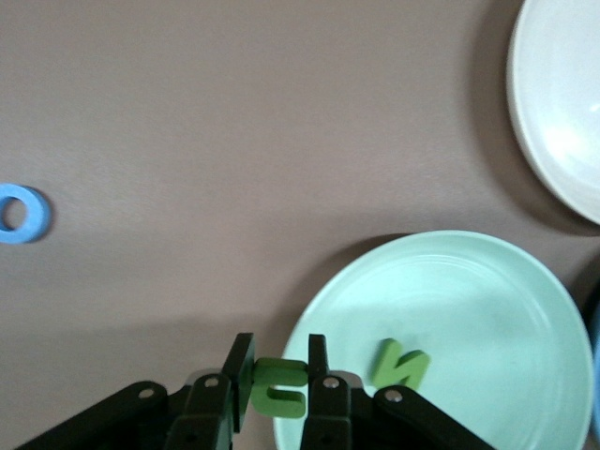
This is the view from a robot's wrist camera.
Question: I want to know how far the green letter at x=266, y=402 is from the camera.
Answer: 150 mm

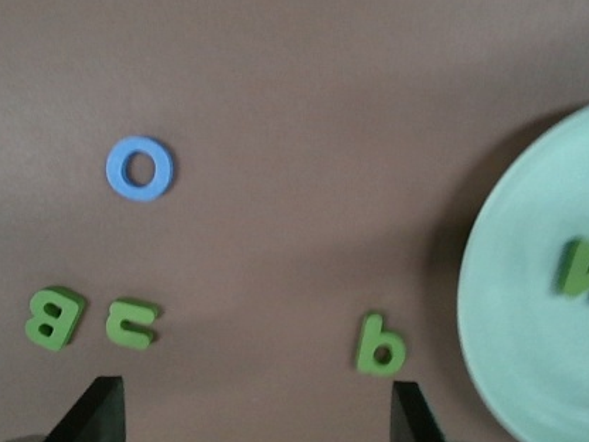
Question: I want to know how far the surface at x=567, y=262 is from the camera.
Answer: 283 mm

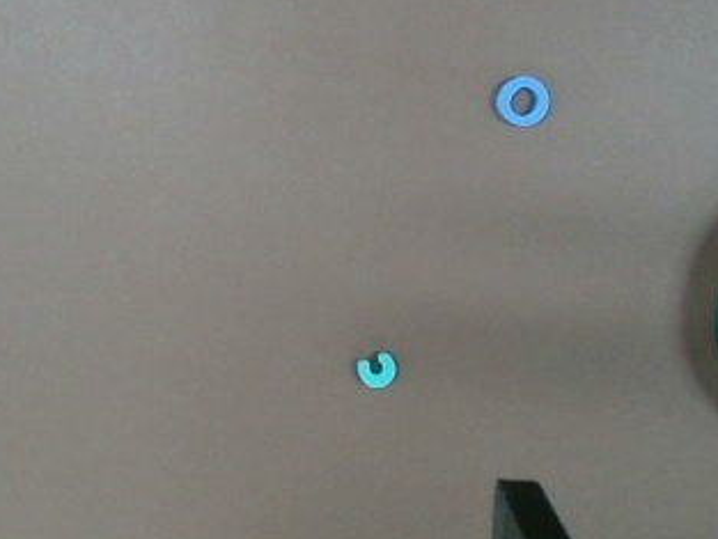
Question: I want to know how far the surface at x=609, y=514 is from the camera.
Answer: 645 mm

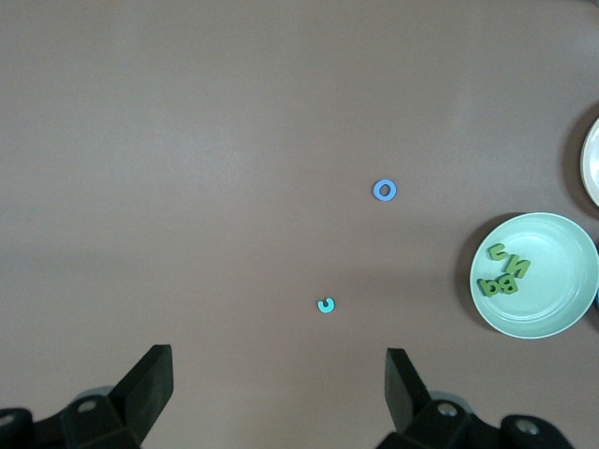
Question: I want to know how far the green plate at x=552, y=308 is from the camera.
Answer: 571 mm

